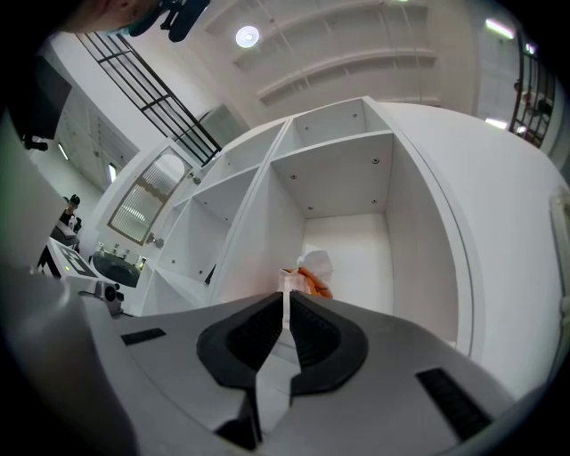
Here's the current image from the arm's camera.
[INFO] depth to the spot at pixel (x=346, y=231) (cm): 38.1
[INFO] the spot at pixel (x=301, y=137) z-depth (cm): 47.6
[INFO] the spot at pixel (x=397, y=283) depth estimate (cm): 22.7
[INFO] 3D distance between the spot at pixel (x=384, y=158) and the spot at pixel (x=346, y=231) (cm): 22.3
